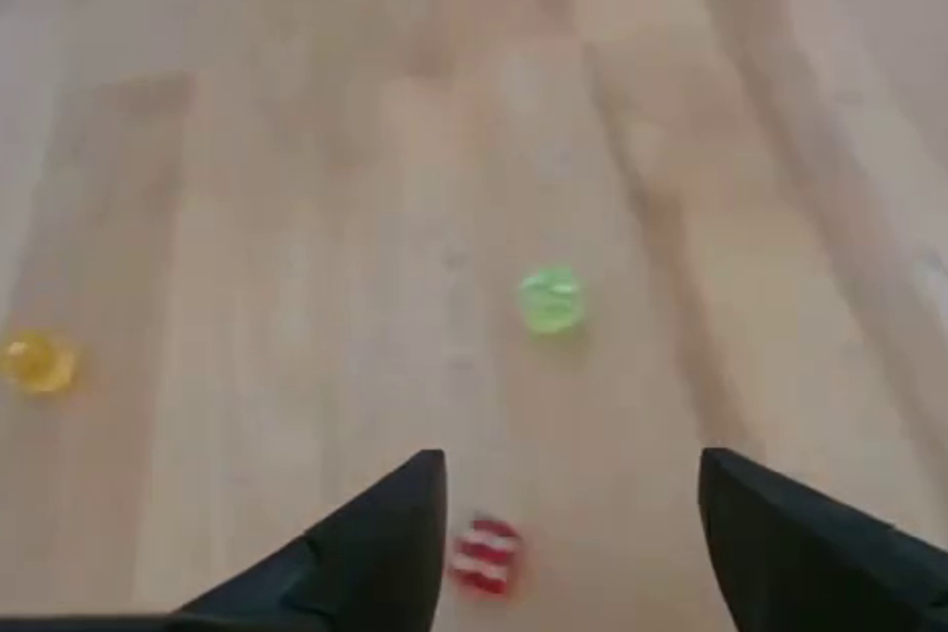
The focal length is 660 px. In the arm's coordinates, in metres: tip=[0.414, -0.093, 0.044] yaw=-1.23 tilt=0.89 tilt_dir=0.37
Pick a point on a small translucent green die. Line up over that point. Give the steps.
Small translucent green die: pixel (554, 308)
Where the gripper would land: (564, 545)
Error right in the image ≈ 0.000 m
Error up in the image ≈ 0.059 m
Image right, in the arm's axes = (cos(yaw), sin(yaw)) = (cos(-1.23), sin(-1.23)) = (0.334, -0.942)
Image up, in the arm's axes = (-sin(yaw), cos(yaw)) = (0.942, 0.334)
Move = error right · image right + error up · image up = 0.000 · (0.334, -0.942) + 0.059 · (0.942, 0.334) = (0.056, 0.020) m
Goal = tip + move = (0.414, -0.093) + (0.056, 0.020) = (0.470, -0.073) m
Length of the move = √(0.056² + 0.020²) = 0.059 m
Lined up to begin with (within 0.02 m)? 0.059 ≥ 0.02, so no
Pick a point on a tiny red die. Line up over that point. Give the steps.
Tiny red die: pixel (487, 545)
Where the gripper would land: (564, 545)
Error right in the image ≈ -0.018 m
Error up in the image ≈ 0.001 m
Image right, in the arm's axes = (cos(yaw), sin(yaw)) = (cos(-1.23), sin(-1.23)) = (0.334, -0.942)
Image up, in the arm's axes = (-sin(yaw), cos(yaw)) = (0.942, 0.334)
Move = error right · image right + error up · image up = -0.018 · (0.334, -0.942) + 0.001 · (0.942, 0.334) = (-0.005, 0.017) m
Goal = tip + move = (0.414, -0.093) + (-0.005, 0.017) = (0.409, -0.076) m
Length of the move = √((-0.005)² + 0.017²) = 0.018 m
Lined up to begin with (within 0.02 m)? 0.018 < 0.02, so yes
